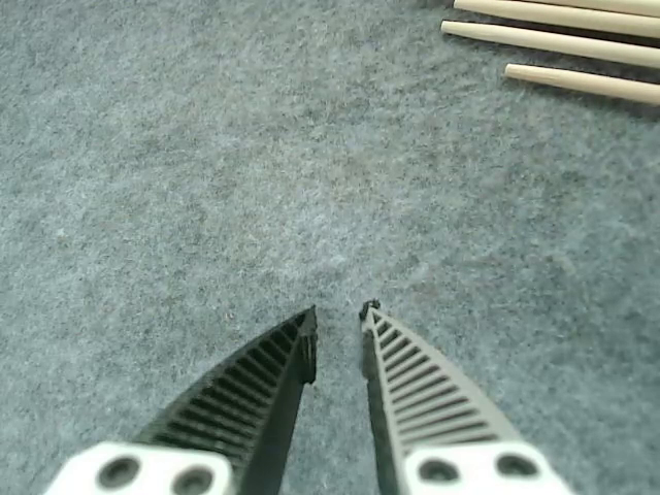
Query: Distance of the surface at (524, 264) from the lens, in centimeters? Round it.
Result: Around 15 centimeters.
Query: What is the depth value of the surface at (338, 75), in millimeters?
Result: Around 194 millimeters.
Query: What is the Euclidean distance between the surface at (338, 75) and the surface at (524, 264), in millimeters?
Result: Around 106 millimeters.
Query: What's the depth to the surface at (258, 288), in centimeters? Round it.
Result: Around 18 centimeters.
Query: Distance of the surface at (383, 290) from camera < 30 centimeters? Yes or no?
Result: Yes.
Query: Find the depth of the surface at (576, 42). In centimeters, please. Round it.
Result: Around 16 centimeters.
